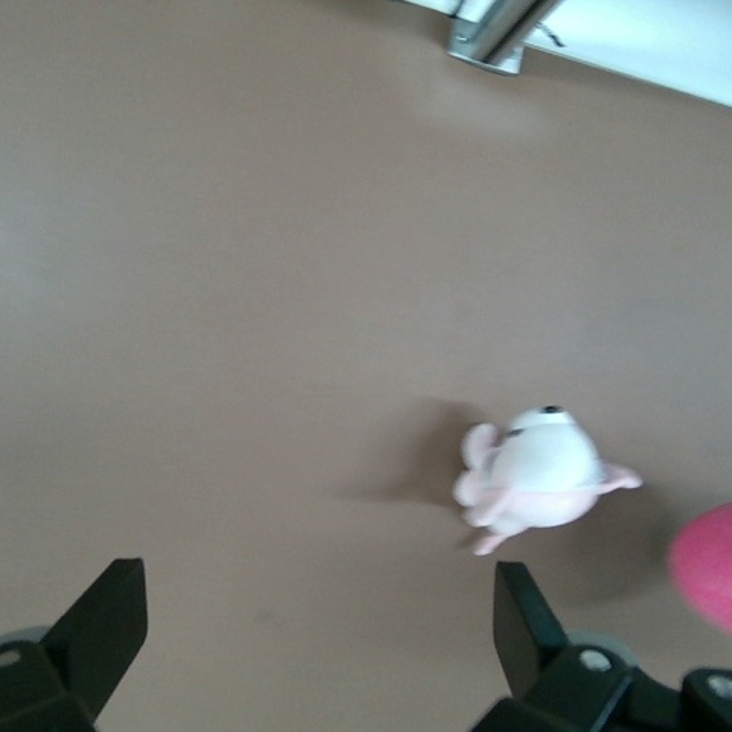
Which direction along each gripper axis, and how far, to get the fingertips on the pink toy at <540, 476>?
right: 17.3 cm, down: 6.2 cm, forward: 35.8 cm

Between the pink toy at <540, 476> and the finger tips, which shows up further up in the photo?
the pink toy at <540, 476>

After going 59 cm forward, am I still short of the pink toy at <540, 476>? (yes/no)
no

